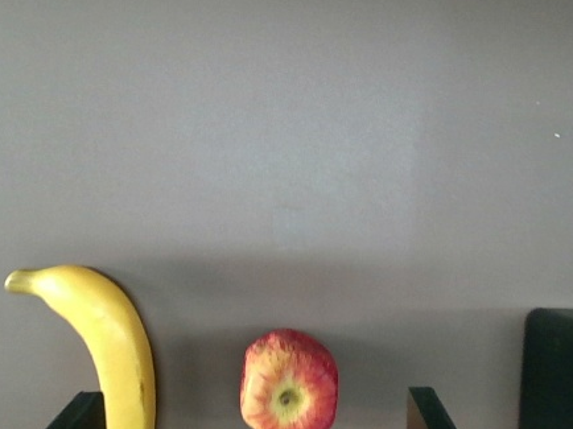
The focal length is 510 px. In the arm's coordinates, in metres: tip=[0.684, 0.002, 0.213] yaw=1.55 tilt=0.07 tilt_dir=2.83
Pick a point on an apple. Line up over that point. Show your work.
Apple: at (289, 379)
Where the gripper would land: (273, 283)
Error right in the image ≈ 0.011 m
Error up in the image ≈ -0.052 m
Image right, in the arm's axes = (cos(yaw), sin(yaw)) = (cos(1.55), sin(1.55)) = (0.021, 1.000)
Image up, in the arm's axes = (-sin(yaw), cos(yaw)) = (-1.000, 0.021)
Move = error right · image right + error up · image up = 0.011 · (0.021, 1.000) + (-0.052) · (-1.000, 0.021) = (0.052, 0.010) m
Goal = tip + move = (0.684, 0.002) + (0.052, 0.010) = (0.736, 0.012) m
Distance to move = √(0.052² + 0.010²) = 0.053 m
Lined up before moving (within 0.02 m)? 0.053 ≥ 0.02, so no
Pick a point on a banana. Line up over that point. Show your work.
Banana: at (78, 293)
Where the gripper would land: (273, 283)
Error right in the image ≈ -0.134 m
Error up in the image ≈ 0.000 m
Image right, in the arm's axes = (cos(yaw), sin(yaw)) = (cos(1.55), sin(1.55)) = (0.021, 1.000)
Image up, in the arm's axes = (-sin(yaw), cos(yaw)) = (-1.000, 0.021)
Move = error right · image right + error up · image up = -0.134 · (0.021, 1.000) + 0.000 · (-1.000, 0.021) = (-0.003, -0.134) m
Goal = tip + move = (0.684, 0.002) + (-0.003, -0.134) = (0.681, -0.132) m
Distance to move = √((-0.003)² + (-0.134)²) = 0.134 m
Lined up before moving (within 0.02 m)? 0.134 ≥ 0.02, so no
